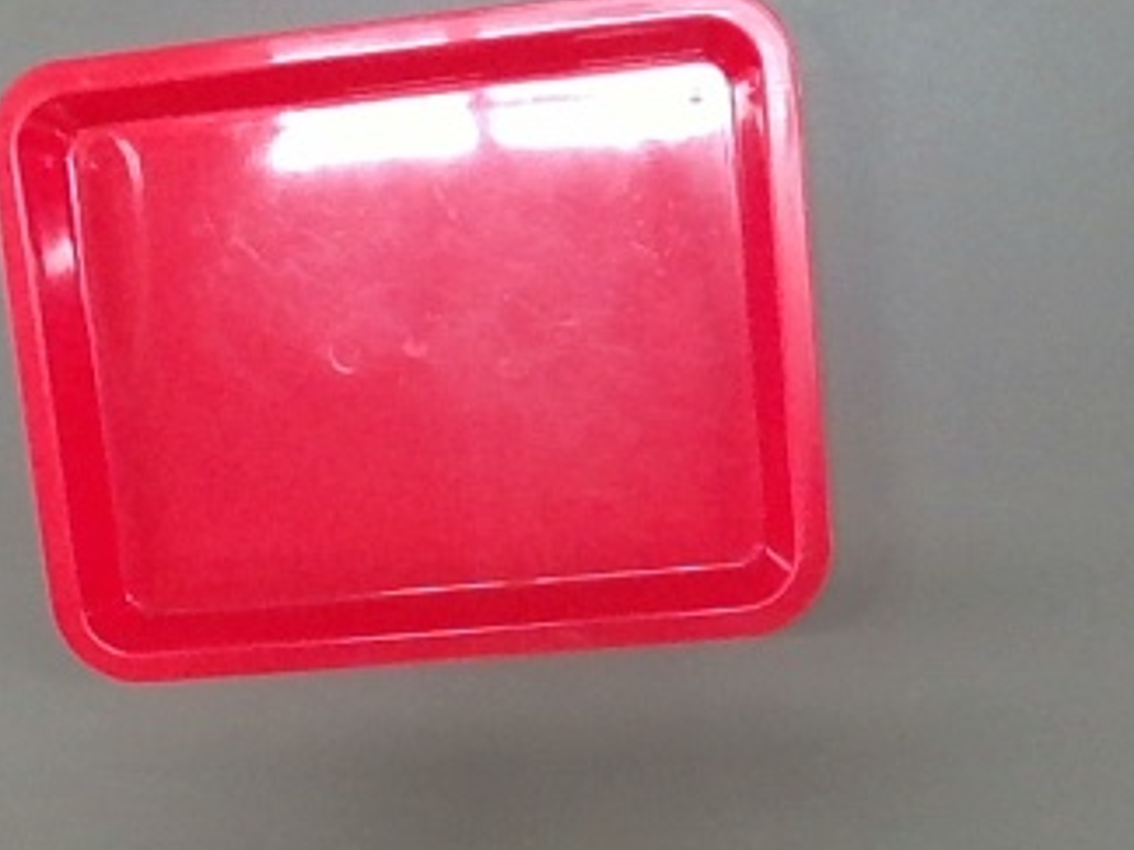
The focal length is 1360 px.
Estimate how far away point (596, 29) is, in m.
0.539
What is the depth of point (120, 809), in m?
0.630
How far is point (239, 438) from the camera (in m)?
0.600
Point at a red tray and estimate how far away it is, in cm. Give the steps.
Position in the image: (418, 351)
Endpoints: (23, 379), (810, 301)
Apparent size = √((810 - 23)² + (379 - 301)²) = 791 px
Actual size ≈ 33.1 cm
Depth = focal length × actual size / apparent size = 1360 × 33.1 / 791 = 56.9 cm
